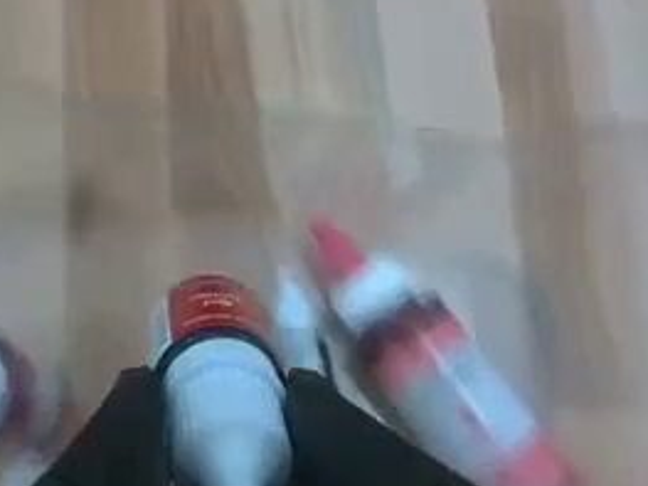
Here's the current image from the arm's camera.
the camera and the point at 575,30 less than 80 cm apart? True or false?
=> True.
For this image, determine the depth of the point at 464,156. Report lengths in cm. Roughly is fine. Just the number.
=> 34
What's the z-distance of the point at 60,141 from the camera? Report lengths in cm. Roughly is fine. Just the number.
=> 31
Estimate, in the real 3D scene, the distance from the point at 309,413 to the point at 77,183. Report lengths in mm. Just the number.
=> 244
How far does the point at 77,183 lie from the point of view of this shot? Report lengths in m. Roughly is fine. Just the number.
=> 0.31
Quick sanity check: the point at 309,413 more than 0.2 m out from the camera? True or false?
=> False.
